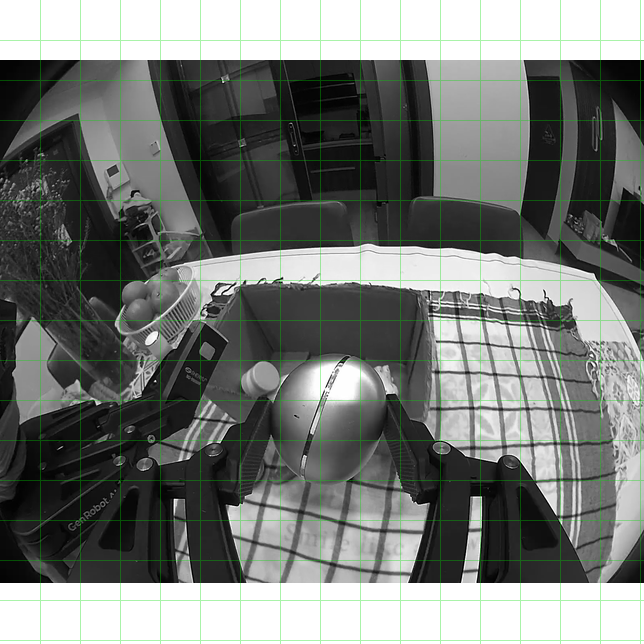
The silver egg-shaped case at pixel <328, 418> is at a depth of 96mm.
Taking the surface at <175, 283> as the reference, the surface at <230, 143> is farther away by 565mm.
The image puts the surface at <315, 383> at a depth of 104mm.
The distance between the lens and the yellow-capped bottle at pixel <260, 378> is 307mm.
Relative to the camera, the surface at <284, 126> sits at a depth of 1021mm.
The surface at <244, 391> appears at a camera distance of 323mm.
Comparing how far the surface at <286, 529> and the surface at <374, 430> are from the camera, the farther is the surface at <286, 529>.
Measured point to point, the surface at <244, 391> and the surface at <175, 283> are 431mm apart.
